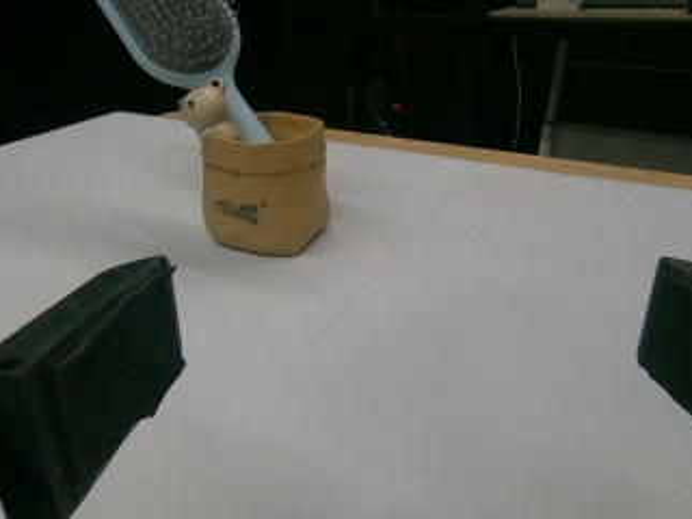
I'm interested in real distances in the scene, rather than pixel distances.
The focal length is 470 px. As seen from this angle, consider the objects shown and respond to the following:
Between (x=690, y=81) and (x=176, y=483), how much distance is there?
5.625 feet

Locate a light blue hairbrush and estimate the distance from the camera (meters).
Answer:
(180, 50), 0.293 meters

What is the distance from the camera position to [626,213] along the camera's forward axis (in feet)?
1.097

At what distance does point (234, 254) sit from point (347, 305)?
0.098m

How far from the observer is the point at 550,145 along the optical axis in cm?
157.2

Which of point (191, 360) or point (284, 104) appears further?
point (284, 104)

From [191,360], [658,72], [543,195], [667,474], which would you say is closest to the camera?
[667,474]

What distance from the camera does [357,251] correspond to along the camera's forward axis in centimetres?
30.9

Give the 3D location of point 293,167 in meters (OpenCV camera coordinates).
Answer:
(-0.031, -0.055, 0.281)

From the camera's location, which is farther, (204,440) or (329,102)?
(329,102)

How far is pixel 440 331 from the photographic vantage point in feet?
0.769

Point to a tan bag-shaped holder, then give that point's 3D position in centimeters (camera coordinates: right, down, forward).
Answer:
(267, 184), at (-4.6, -4.4, 28.2)

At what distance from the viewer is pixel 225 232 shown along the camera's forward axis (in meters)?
0.308

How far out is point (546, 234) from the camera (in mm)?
312

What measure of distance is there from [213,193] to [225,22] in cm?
10.8

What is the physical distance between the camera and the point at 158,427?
196mm

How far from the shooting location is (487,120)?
5.405 ft

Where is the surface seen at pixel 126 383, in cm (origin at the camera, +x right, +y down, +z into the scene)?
(-3.3, 1.9, 7.2)

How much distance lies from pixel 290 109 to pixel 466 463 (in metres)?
1.401
